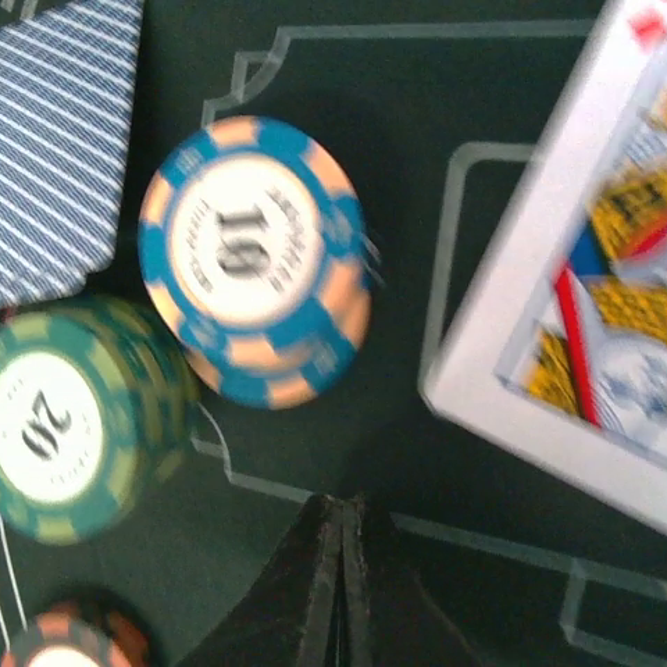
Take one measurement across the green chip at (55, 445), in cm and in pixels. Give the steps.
Physical size ~ 4.1 cm
Edges: (25, 314), (78, 539)
Size in pixels = sqrt((78 - 25)**2 + (539 - 314)**2) = 231 px
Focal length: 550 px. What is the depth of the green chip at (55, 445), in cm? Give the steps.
Depth = focal length * physical size / size in pixels = 550 * 4.1 / 231 = 9.8 cm
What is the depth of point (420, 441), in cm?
9.5
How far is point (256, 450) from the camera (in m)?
0.105
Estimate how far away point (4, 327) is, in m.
0.097
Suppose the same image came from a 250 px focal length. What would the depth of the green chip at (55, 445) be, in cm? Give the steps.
Depth = focal length * physical size / size in pixels = 250 * 4.1 / 231 = 4.4 cm
